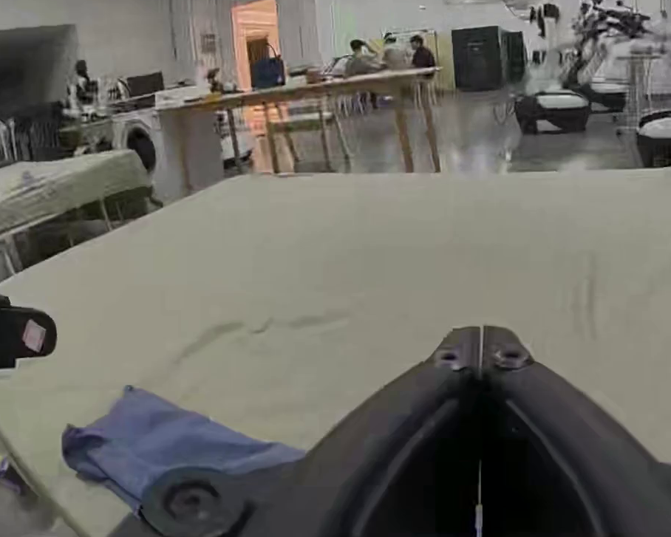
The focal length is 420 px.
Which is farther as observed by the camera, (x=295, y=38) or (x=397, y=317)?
(x=295, y=38)

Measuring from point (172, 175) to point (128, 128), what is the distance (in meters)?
0.516

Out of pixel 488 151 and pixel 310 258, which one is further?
pixel 488 151

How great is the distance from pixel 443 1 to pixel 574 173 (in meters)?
7.598

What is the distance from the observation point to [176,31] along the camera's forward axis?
704.9cm

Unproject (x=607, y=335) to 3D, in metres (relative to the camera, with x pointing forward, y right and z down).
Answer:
(0.412, 0.300, 0.094)

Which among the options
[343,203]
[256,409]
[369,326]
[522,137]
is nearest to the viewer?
[256,409]

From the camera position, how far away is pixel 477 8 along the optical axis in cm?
645.4

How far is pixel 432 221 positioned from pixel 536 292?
0.355 m

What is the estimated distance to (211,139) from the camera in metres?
3.024

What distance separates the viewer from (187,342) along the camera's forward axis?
60.1cm

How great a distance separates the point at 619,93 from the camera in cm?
352.1

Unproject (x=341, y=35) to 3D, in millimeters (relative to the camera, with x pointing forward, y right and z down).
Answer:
(6924, -94, -4179)

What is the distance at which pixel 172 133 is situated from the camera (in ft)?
8.840

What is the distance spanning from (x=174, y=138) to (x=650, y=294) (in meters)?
2.866

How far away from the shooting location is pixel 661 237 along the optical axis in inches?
21.60

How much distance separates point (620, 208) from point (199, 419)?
0.795m

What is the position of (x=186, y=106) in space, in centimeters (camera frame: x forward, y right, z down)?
(242.9, -97.3, -91.0)

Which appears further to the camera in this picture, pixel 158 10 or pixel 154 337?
pixel 158 10

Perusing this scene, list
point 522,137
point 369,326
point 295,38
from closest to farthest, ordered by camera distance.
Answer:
point 369,326
point 522,137
point 295,38

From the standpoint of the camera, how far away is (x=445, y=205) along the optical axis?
92.0 cm

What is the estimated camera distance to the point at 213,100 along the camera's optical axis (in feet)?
7.529

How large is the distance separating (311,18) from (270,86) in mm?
4786
